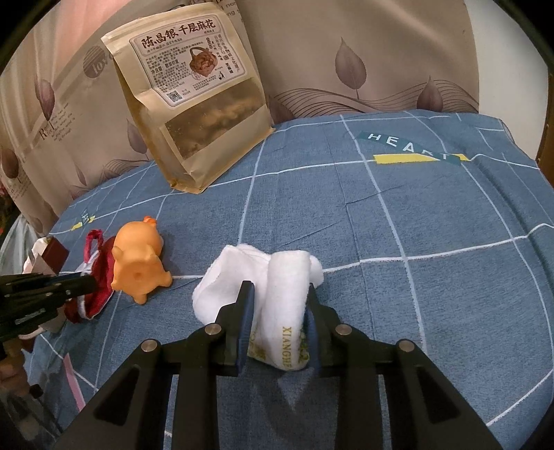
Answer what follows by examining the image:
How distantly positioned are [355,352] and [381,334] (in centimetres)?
4.7

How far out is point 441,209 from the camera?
14.0 cm

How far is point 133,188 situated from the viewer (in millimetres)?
323

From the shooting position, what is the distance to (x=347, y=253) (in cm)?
13.9

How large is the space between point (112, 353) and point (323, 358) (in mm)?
177

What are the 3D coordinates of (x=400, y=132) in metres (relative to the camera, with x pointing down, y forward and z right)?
(-0.139, 0.229, 0.168)

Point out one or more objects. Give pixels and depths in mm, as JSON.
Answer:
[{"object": "rolled white towel", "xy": [287, 277], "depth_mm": 99}, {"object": "tall brown snack bag", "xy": [194, 103], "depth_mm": 192}]

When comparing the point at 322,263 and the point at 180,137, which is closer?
the point at 322,263

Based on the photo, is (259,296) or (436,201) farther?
(436,201)

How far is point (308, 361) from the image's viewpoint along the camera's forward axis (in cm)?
9.8

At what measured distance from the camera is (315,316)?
0.288 ft

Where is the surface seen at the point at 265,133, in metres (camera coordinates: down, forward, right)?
(-0.154, 0.298, -0.017)

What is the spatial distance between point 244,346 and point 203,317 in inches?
1.97

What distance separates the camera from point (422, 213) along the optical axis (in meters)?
0.14

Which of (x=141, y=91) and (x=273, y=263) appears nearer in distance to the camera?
(x=273, y=263)

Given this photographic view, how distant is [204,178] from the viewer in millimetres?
237

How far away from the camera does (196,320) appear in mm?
132

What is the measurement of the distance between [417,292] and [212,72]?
30.2 cm
